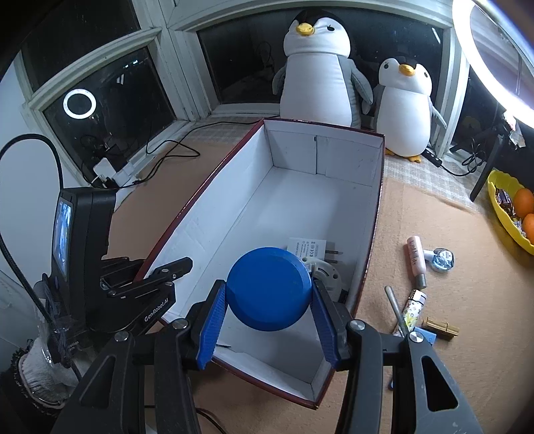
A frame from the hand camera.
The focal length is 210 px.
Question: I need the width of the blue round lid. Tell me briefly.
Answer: To grasp the blue round lid, the gripper must open about 0.048 meters.

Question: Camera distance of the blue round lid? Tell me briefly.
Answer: In camera coordinates, the blue round lid has a depth of 0.111 meters.

